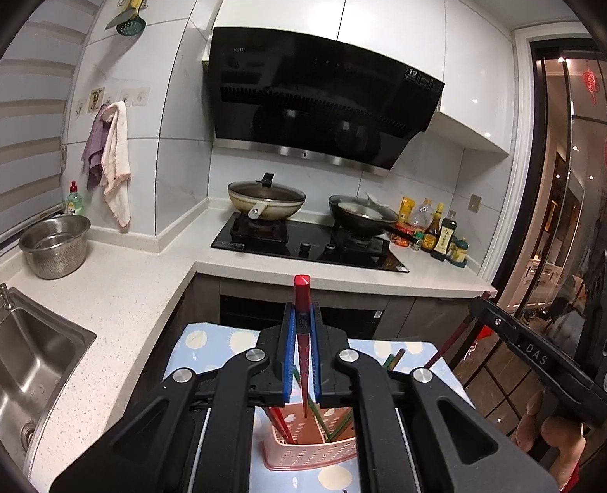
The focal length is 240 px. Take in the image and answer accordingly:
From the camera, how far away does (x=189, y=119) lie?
703 millimetres

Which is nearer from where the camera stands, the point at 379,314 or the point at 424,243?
the point at 379,314

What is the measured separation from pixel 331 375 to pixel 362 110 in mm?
935

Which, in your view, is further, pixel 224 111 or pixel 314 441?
pixel 224 111

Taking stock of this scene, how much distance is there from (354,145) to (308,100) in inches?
12.84

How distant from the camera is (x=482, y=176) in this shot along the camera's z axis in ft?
3.375

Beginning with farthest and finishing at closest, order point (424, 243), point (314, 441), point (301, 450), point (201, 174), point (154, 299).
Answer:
point (424, 243), point (201, 174), point (154, 299), point (314, 441), point (301, 450)

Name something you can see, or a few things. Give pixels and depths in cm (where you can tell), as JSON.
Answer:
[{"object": "steel bowl", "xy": [56, 244]}, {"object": "glass door", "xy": [565, 227]}, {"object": "sink", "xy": [26, 367]}, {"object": "white L-shaped counter", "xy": [120, 290], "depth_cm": 45.5}, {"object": "pink perforated utensil basket", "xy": [313, 452]}, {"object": "bright red chopstick", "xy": [302, 301], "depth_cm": 11.0}]

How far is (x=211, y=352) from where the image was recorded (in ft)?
1.463

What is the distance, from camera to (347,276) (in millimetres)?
781

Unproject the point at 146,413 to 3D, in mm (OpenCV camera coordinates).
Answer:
(-44, 47, 44)

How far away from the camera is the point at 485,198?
1.006m

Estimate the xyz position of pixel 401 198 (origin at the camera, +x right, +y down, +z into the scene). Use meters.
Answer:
(0.566, -0.276, 1.276)

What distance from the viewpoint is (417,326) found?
0.895 meters

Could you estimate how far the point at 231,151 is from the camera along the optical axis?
1105mm

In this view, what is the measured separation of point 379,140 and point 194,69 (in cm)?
83.8

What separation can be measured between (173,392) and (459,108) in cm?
114.6

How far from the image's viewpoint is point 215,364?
42.2 centimetres
